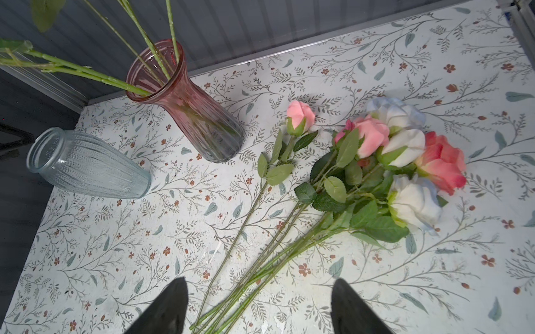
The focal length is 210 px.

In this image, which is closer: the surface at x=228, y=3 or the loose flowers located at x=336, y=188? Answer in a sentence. Between the surface at x=228, y=3 and the loose flowers located at x=336, y=188, the lens is nearest to the loose flowers located at x=336, y=188.
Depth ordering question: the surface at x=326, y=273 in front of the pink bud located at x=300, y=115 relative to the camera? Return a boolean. True
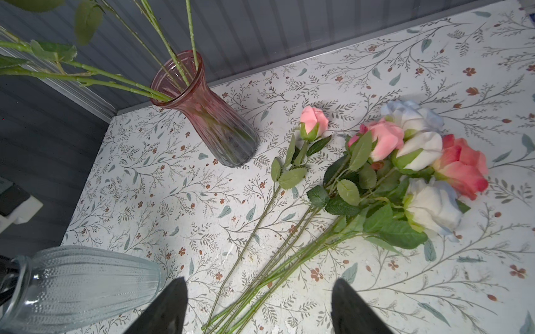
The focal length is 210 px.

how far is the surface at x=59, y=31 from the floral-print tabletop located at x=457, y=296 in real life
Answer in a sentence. The Euclidean distance from the floral-print tabletop located at x=457, y=296 to the surface at x=59, y=31 measures 97.5 cm.
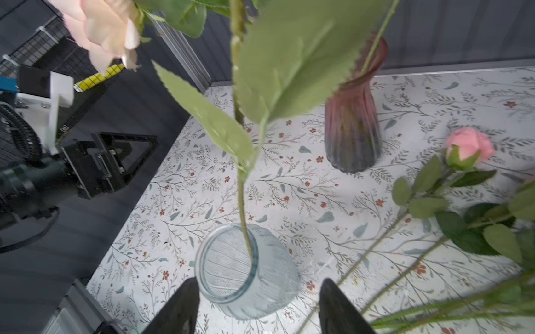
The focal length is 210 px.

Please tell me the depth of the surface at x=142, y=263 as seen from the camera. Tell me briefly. The surface at x=142, y=263 sits 51.2 cm from the camera.
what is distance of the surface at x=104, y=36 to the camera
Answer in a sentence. In this image, the depth of the surface at x=104, y=36 is roughly 15.7 cm.
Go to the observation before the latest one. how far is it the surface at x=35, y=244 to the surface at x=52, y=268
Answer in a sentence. As the crow flies, the surface at x=35, y=244 to the surface at x=52, y=268 is 51.8 cm.
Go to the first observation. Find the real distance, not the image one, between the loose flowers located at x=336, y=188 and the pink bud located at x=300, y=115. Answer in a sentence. A string stretched from the loose flowers located at x=336, y=188 to the pink bud located at x=300, y=115 would measure 14.5 cm.
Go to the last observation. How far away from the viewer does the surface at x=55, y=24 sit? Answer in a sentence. The photo places the surface at x=55, y=24 at a depth of 45.7 cm.
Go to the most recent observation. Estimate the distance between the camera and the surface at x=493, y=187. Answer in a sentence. The surface at x=493, y=187 lies at roughly 33.9 cm from the camera.
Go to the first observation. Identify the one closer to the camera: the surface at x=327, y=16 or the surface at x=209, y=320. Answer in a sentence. Between the surface at x=327, y=16 and the surface at x=209, y=320, the lens is nearest to the surface at x=209, y=320.
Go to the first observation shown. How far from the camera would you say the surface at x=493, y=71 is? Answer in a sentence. The distance from the camera to the surface at x=493, y=71 is 36.7 cm.
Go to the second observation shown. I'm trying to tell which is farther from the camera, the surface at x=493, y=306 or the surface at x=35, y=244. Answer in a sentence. For the surface at x=493, y=306 versus the surface at x=35, y=244, the deeper object is the surface at x=35, y=244.
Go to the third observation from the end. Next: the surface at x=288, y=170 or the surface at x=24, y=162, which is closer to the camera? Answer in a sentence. Of the surface at x=288, y=170 and the surface at x=24, y=162, the camera is closer to the surface at x=288, y=170.
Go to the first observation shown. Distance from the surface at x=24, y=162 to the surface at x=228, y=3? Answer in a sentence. Measured in 3D, the distance from the surface at x=228, y=3 to the surface at x=24, y=162 is 71.8 cm.
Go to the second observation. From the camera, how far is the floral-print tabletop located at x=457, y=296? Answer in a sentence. Relative to the camera, the floral-print tabletop located at x=457, y=296 sits at a depth of 27.4 cm.
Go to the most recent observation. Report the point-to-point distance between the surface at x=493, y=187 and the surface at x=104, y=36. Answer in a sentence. The estimated distance from the surface at x=104, y=36 to the surface at x=493, y=187 is 51.8 cm.
